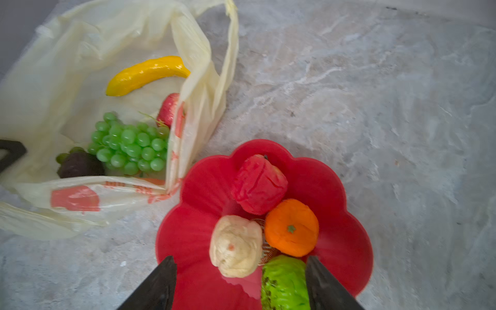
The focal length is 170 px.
As seen from the camera, a string stretched from the gripper to the green apple would run in which direction, left or right?
right

Which direction in the picture, left or right, would the green apple travel if it were pushed directly toward the gripper?
left

